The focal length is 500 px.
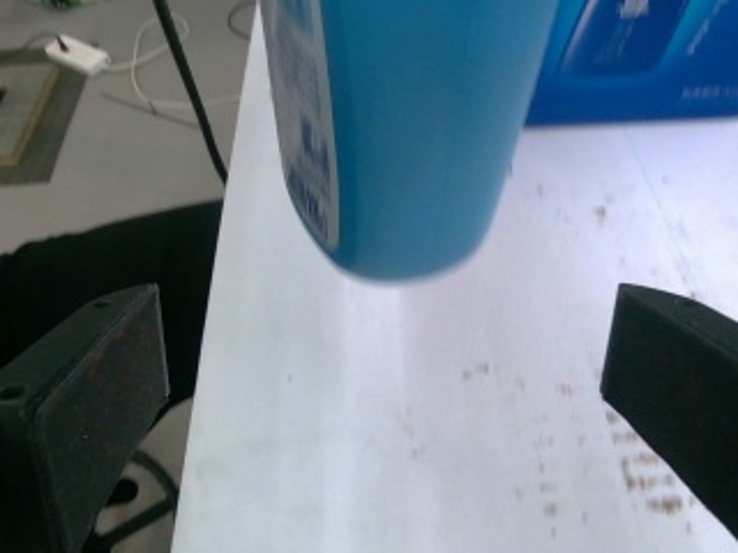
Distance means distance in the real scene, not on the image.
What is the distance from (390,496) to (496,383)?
0.084 meters

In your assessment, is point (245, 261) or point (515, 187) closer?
point (245, 261)

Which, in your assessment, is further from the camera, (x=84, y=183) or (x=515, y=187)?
(x=84, y=183)

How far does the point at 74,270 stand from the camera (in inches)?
16.68

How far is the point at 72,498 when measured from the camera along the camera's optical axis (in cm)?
6.0

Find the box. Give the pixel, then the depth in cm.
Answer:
[681,58], 34.0 cm

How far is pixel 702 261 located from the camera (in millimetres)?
323

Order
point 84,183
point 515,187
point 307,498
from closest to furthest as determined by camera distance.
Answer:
point 307,498 → point 515,187 → point 84,183

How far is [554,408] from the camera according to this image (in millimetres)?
273

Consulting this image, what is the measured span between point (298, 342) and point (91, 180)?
1354 millimetres

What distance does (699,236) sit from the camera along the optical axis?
0.333 m

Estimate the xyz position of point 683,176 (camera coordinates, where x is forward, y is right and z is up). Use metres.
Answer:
(0.361, 0.219, 0.070)

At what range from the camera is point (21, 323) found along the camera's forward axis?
40.2cm

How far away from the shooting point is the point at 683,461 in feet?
0.254

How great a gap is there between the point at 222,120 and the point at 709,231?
1.340m

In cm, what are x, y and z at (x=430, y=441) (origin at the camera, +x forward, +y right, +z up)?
(26.4, 3.2, -8.6)

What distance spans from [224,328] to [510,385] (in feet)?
0.554

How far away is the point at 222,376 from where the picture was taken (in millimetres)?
284
